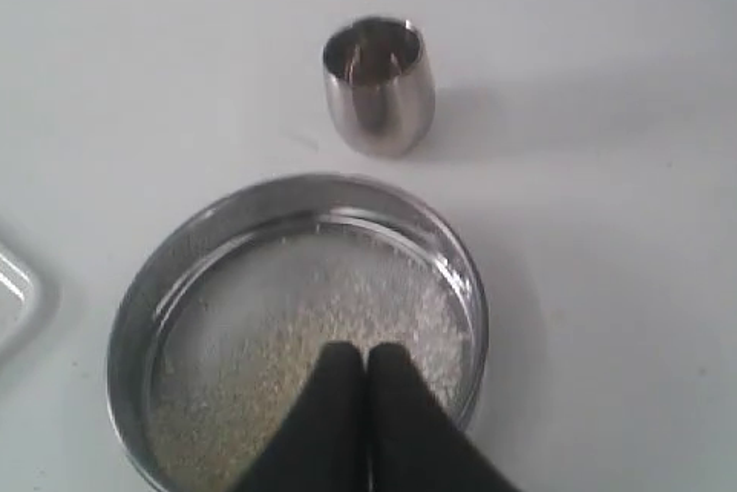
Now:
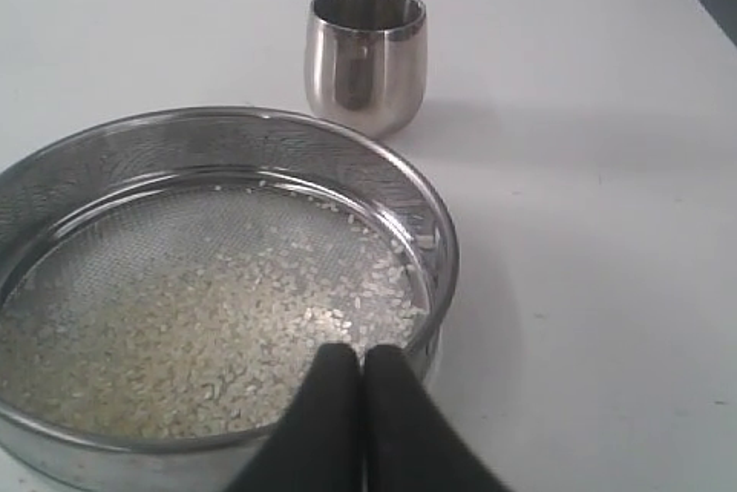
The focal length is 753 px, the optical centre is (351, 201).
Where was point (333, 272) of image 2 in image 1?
[391, 308]
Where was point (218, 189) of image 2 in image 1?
[284, 241]
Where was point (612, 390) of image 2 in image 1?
[622, 377]
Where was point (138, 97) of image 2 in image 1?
[192, 147]
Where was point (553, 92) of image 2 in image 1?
[552, 56]
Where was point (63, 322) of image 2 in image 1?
[203, 397]
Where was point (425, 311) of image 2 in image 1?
[469, 336]
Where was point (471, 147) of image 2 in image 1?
[485, 143]
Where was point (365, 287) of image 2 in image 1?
[419, 319]
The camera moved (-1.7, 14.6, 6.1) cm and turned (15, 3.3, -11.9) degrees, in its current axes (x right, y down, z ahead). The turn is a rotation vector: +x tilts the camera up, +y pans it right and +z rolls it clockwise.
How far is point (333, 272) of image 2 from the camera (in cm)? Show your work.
Match in image 1: (391, 308)
Lens distortion: small
With the camera's turn undone = (391, 308) rotated by (-15, -3.3, 11.9) degrees = (303, 522)
Parallax in y = 522 - 272 = 250 px
Pixels from centre = 522 - 201 = 321 px
Depth = (focal length × move down - pixels from centre × move ahead) / parallax = (753 × 14.6 - 321 × 6.1) / 250 = (10993.8 - 1958.1) / 250 = 9035.7 / 250 = 36.1 cm
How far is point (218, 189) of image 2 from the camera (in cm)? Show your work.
Match in image 1: (284, 241)
Lens distortion: small
With the camera's turn undone = (284, 241) rotated by (-15, -3.3, 11.9) degrees = (207, 425)
Parallax in y = 425 - 189 = 236 px
Pixels from centre = 425 - 201 = 224 px
Depth = (focal length × move down - pixels from centre × move ahead) / parallax = (753 × 14.6 - 224 × 6.1) / 236 = (10993.8 - 1366.4) / 236 = 9627.4 / 236 = 40.8 cm
